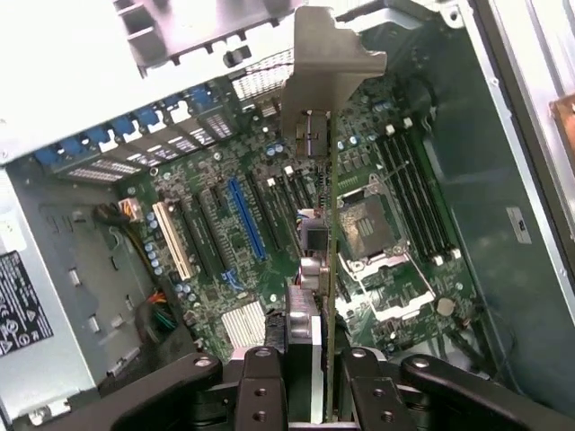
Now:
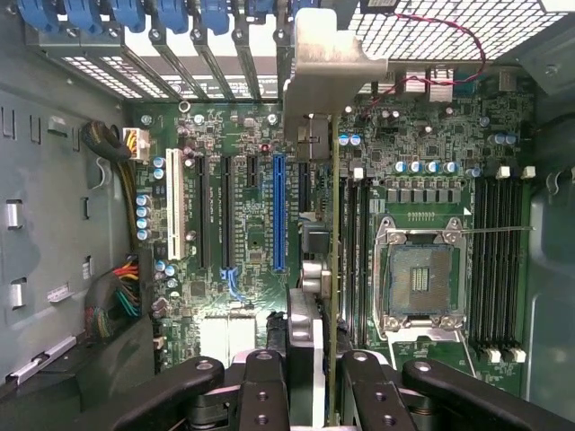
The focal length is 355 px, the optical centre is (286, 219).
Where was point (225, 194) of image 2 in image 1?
[205, 220]
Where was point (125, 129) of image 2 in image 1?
[119, 203]
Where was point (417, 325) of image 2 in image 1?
[376, 260]
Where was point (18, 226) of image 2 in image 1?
[80, 283]
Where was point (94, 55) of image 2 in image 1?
[86, 164]
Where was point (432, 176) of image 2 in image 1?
[344, 151]
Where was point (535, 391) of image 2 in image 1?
[482, 276]
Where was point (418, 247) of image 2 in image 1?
[354, 205]
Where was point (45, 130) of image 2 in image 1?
[72, 222]
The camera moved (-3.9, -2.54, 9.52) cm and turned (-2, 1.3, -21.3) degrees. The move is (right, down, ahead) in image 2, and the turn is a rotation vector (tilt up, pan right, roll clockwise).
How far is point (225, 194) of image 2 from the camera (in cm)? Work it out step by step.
Match in image 1: (205, 220)
Lens distortion: small
Without the rotation = (205, 220) rotated by (2, -1.3, 21.3) degrees = (204, 177)
Disparity in x = 204 − 225 = -21 px
Pixels from centre = 204 − 286 = -82 px
Depth = (focal length × move right − pixels from centre × move ahead) / disparity = (355 × (-3.9) − (-82) × 9.52) / (-21) = (-1384.5 − (-780.64)) / (-21) = -603.86 / (-21) = 28.8 cm
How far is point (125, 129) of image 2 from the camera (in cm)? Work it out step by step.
Match in image 1: (119, 203)
Lens distortion: small
Without the rotation = (119, 203) rotated by (2, -1.3, 21.3) degrees = (128, 129)
Disparity in x = 128 − 125 = 3 px, too small to triangulate
Estimated depth ≈ 25.6 cm
